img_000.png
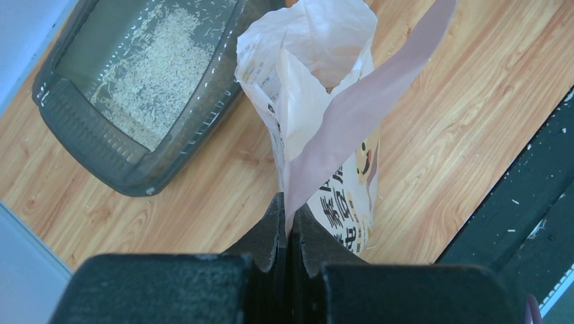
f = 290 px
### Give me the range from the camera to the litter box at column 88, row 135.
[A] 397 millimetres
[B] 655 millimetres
A

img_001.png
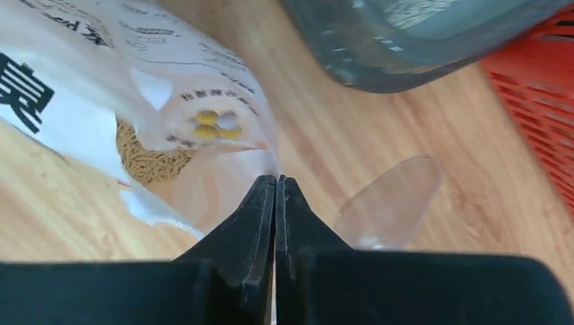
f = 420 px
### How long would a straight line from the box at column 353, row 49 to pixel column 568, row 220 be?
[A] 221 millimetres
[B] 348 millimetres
B

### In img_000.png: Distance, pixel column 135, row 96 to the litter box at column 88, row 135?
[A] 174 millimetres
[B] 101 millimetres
B

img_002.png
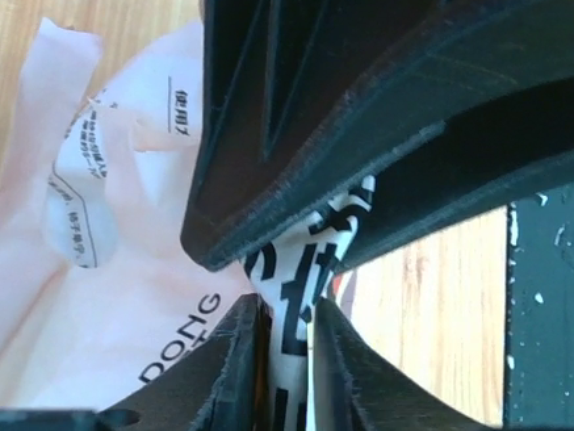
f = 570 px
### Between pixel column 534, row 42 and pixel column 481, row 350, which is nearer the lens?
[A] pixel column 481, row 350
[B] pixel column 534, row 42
B

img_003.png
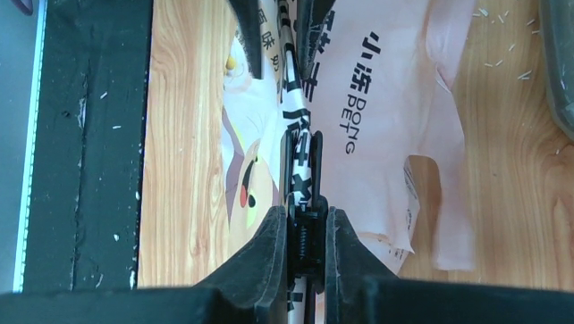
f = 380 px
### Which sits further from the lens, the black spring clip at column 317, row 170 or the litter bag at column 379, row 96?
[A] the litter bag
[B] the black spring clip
A

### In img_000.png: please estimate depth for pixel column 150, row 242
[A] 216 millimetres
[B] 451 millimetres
B

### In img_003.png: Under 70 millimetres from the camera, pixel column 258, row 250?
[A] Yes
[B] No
B

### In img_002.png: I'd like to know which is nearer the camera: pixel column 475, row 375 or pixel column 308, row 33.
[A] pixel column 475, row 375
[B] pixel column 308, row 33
B

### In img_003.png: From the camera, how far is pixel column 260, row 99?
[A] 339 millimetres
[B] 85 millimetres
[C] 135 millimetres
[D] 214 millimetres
D

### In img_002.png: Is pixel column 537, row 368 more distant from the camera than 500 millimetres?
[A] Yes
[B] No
B

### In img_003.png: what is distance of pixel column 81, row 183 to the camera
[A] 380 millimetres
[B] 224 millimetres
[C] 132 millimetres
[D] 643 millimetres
A

